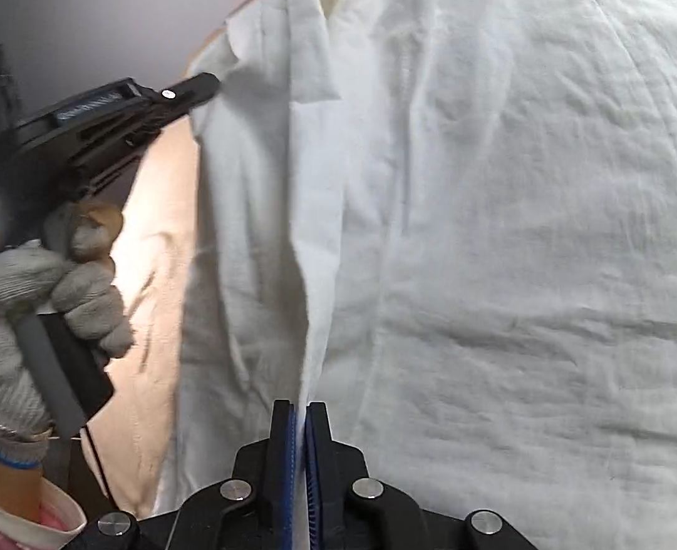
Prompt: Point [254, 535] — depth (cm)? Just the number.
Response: 6.1

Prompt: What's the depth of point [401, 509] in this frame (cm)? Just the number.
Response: 6.5

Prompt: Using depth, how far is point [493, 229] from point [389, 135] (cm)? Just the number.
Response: 6.0

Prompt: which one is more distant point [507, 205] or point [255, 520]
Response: point [507, 205]

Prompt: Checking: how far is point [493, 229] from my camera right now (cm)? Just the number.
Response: 12.7

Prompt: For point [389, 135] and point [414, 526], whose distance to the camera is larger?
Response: point [389, 135]

